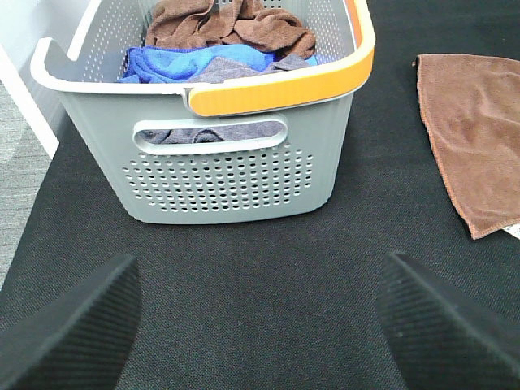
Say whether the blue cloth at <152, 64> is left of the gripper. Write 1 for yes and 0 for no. 1
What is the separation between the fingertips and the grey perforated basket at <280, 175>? Around 0.252 meters
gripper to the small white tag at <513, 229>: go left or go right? Right
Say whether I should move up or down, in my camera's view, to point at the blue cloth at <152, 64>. Up
